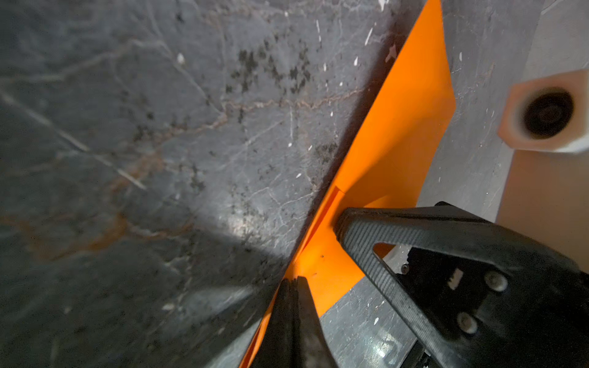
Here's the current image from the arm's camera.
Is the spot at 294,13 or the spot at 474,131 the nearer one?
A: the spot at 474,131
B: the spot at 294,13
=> B
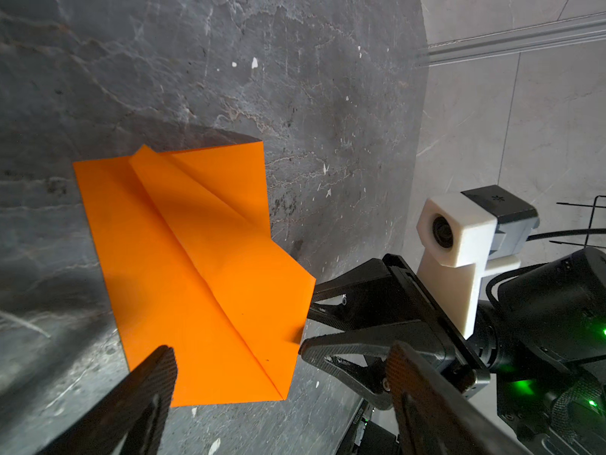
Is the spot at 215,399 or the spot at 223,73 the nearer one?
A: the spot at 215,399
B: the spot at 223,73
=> B
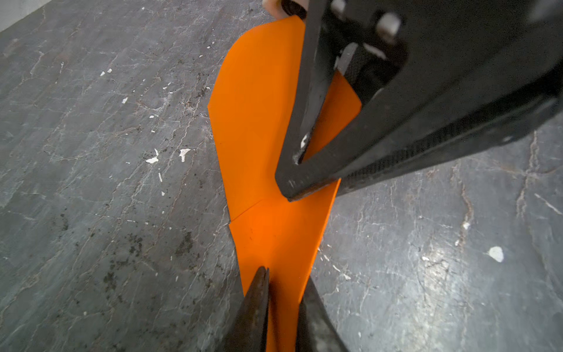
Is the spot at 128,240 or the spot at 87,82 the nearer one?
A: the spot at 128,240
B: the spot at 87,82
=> A
